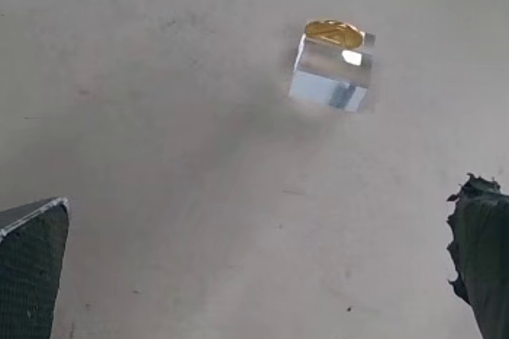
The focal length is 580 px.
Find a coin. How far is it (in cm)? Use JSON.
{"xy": [337, 34], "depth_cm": 24.8}
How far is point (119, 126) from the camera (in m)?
0.22
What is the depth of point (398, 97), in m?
0.25
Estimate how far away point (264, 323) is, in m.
0.19
